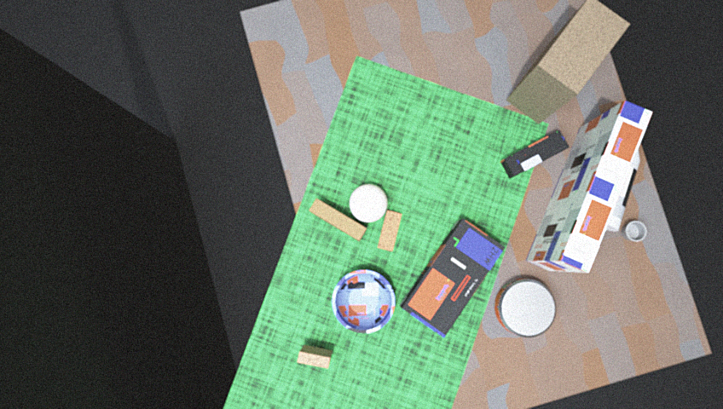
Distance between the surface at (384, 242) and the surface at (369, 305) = 0.098 m
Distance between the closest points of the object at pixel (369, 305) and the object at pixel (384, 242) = 0.039 m
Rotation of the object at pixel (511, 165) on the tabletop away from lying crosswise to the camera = 28°
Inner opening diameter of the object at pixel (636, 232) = 0.027 m
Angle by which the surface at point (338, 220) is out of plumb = 90°
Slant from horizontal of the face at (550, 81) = 90°
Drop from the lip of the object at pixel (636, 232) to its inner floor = 0.017 m
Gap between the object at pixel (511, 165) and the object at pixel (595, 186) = 0.010 m
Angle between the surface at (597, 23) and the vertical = 90°
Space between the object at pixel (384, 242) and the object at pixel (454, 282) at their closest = 0.055 m
